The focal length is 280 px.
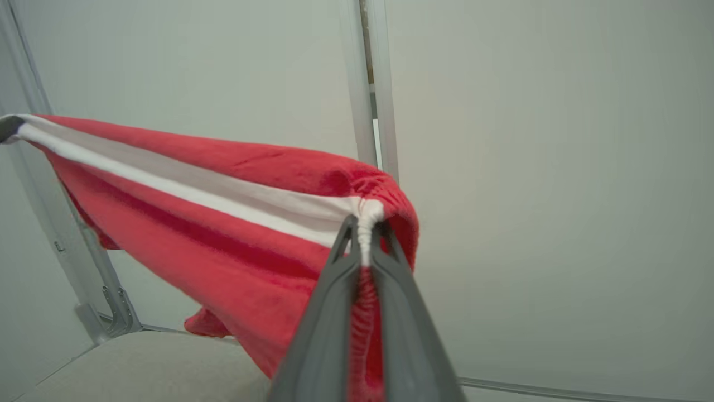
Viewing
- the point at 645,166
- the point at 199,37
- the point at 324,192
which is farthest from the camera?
the point at 199,37

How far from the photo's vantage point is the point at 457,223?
438 millimetres

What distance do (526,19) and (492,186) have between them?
21.2 centimetres

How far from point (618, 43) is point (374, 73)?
291mm

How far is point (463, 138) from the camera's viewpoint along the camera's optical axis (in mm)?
389

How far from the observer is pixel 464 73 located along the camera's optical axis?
36.2 cm

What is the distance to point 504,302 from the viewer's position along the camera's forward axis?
1.503 feet

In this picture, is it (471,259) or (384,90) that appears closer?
(384,90)

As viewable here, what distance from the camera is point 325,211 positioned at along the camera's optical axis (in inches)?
4.81

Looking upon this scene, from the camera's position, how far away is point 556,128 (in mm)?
351

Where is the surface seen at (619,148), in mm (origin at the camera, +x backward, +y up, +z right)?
(-335, 64, 329)

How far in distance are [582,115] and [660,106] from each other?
0.08 metres

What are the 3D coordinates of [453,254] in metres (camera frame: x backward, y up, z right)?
(-0.460, -0.092, 0.160)

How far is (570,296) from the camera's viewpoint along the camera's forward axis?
0.42 m

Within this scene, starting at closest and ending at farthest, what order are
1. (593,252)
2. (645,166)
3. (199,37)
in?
(645,166), (593,252), (199,37)

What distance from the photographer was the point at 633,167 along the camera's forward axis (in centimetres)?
33.7

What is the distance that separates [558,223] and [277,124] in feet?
1.51

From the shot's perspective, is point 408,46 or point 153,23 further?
point 153,23

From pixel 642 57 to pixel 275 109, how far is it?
1.619 ft

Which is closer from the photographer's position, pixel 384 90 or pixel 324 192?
pixel 324 192

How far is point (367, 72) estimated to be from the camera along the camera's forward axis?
396 mm

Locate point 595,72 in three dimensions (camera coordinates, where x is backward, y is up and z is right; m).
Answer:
(-0.319, 0.151, 0.284)

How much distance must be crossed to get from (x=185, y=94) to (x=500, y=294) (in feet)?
2.21
